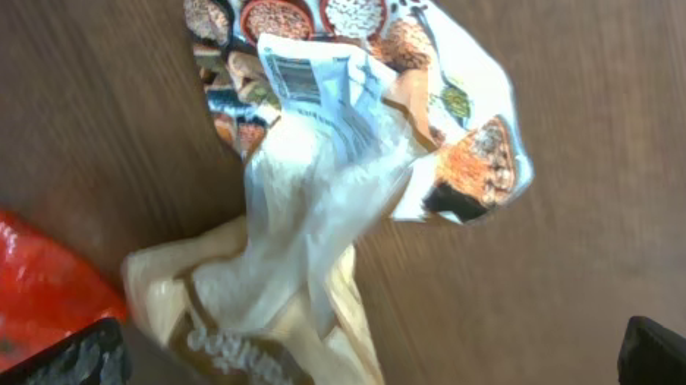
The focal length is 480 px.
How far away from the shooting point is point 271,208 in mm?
172

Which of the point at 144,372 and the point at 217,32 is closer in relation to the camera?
the point at 217,32

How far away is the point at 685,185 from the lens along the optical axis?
6.58 inches

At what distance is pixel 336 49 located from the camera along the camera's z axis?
5.46 inches

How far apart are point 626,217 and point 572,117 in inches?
1.88

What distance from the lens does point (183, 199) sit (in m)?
0.22

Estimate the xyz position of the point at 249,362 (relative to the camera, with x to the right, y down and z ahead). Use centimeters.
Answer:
(-4.0, 7.3, 21.3)

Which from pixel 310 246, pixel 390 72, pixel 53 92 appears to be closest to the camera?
pixel 390 72

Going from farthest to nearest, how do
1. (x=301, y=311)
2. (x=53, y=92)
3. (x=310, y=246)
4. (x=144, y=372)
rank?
(x=144, y=372) → (x=53, y=92) → (x=301, y=311) → (x=310, y=246)

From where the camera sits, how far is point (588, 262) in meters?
0.19

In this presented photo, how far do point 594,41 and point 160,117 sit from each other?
0.17 metres

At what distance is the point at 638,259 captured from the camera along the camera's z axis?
0.609 feet

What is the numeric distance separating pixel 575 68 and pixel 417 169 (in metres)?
0.07

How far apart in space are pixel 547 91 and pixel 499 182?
41 millimetres

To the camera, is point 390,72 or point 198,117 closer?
point 390,72

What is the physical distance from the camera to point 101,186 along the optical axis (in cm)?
22.6

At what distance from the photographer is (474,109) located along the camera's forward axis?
0.428 ft

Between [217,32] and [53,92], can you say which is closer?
[217,32]

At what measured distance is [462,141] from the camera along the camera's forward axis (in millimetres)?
135

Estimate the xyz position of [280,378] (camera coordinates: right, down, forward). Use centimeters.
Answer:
(-2.6, 7.9, 21.0)

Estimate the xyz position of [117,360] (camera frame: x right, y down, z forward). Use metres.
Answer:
(-0.040, 0.030, 0.089)

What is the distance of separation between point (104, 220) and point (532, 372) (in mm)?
217

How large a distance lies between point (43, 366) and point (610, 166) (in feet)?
0.58
